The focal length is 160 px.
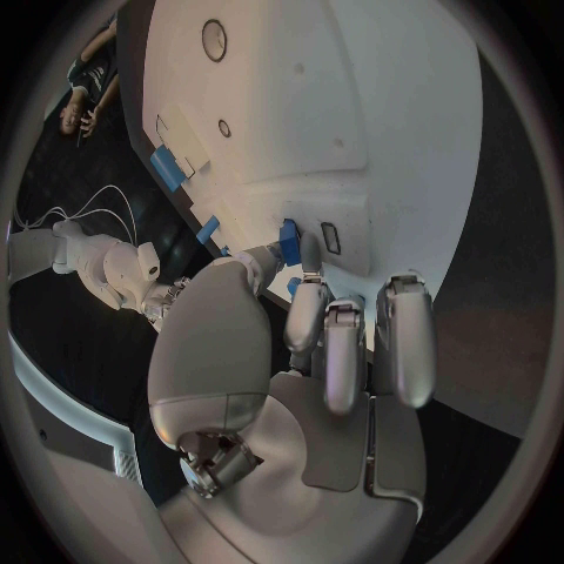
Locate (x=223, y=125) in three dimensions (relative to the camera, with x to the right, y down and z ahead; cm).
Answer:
(-4.4, -9.1, 8.9)

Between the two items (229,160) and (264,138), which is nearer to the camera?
(264,138)

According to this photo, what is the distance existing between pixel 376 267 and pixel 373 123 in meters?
0.080

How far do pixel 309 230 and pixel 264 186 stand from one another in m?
0.050

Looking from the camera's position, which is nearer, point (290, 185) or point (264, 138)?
point (264, 138)

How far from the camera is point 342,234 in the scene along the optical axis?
3.87 inches

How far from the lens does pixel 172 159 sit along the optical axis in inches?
6.71

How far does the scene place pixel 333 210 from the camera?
0.295ft

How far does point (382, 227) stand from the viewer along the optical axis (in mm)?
81

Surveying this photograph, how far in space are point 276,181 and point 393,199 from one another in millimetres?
82

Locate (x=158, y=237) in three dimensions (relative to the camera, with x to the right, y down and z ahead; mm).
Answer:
(-810, -230, 817)

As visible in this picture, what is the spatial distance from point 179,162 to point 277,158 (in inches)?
6.18

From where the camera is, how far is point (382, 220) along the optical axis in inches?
3.08

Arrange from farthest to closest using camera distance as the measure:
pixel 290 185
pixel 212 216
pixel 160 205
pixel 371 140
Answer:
pixel 160 205, pixel 212 216, pixel 290 185, pixel 371 140

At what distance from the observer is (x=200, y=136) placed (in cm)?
12.0

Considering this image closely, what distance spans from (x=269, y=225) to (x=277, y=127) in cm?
8.4

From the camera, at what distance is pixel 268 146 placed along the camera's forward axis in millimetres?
83

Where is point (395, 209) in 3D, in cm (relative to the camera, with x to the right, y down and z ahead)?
(5.8, -3.1, 6.8)

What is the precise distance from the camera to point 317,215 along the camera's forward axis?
0.101 meters

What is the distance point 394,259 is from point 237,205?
0.166 meters

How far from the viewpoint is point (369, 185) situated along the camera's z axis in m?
0.069

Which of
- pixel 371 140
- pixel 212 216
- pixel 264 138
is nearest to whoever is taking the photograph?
pixel 371 140

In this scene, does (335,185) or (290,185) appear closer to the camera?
(335,185)
